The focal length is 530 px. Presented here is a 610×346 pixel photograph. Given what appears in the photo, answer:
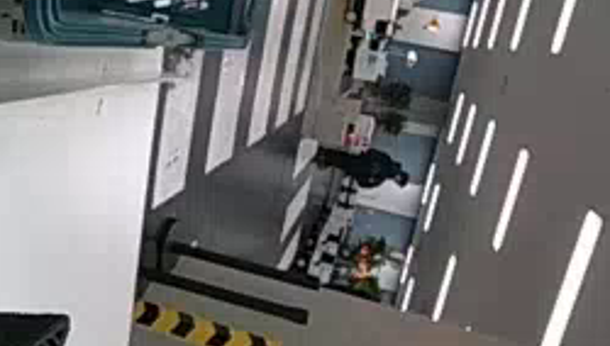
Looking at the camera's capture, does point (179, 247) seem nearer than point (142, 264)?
No

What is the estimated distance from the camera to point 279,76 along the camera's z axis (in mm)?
4792

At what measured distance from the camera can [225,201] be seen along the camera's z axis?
13.254 ft

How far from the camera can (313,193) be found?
968.6 centimetres

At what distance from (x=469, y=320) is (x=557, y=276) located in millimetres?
2662

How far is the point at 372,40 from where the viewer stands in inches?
360.49

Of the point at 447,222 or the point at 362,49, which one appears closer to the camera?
the point at 362,49

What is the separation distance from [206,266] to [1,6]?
10.432 ft

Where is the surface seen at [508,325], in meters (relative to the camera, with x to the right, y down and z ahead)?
(2.024, 1.521, 5.454)

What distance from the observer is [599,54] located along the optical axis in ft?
15.676

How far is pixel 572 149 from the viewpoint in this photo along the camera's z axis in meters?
4.906

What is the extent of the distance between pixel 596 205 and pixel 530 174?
192.2 cm

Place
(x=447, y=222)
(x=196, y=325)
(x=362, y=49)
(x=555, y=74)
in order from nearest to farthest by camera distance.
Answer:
(x=196, y=325), (x=555, y=74), (x=362, y=49), (x=447, y=222)

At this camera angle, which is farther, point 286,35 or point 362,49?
point 362,49

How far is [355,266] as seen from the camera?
34.839 ft

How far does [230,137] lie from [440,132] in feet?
33.612

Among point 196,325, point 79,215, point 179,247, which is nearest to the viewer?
point 79,215

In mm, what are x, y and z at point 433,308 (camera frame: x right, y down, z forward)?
(2174, 2313, 9278)

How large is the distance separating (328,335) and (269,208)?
10.308ft

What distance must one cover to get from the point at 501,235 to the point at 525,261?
107.0cm

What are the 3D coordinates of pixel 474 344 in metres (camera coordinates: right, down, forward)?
(0.935, 0.954, 3.024)

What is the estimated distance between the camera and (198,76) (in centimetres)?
282.6

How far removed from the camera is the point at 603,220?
3.928 m
